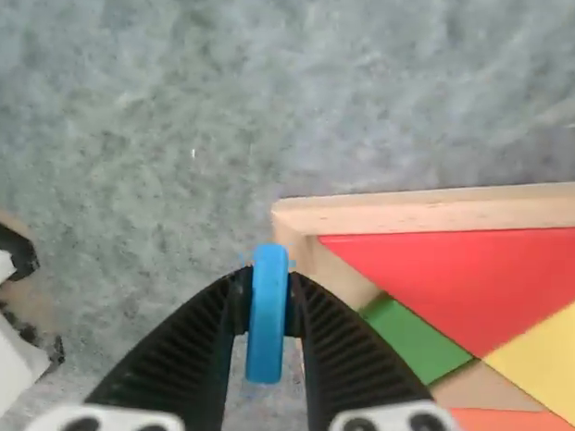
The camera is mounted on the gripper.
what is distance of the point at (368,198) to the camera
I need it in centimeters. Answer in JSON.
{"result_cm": 12.8}
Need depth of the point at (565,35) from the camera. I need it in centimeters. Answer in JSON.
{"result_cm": 10.3}
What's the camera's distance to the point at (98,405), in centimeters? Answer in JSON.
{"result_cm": 7.7}
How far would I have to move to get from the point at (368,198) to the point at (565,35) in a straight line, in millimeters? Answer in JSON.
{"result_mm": 63}
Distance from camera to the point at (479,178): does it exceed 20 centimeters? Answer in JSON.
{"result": false}
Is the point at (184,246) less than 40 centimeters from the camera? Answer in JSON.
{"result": true}
